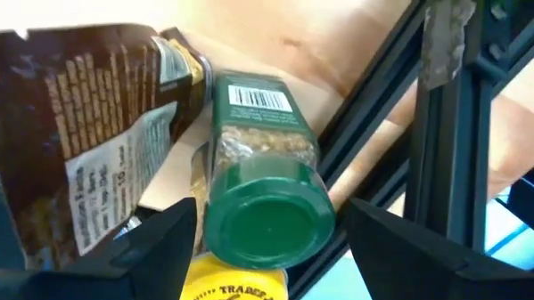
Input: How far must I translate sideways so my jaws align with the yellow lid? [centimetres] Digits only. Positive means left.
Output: 1.7
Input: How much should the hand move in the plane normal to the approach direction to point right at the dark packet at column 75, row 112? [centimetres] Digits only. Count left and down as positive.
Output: (5.6, -4.0)
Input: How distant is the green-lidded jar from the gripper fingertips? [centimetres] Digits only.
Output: 1.3
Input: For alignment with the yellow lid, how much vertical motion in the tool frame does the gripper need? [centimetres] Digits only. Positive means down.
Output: 3.3
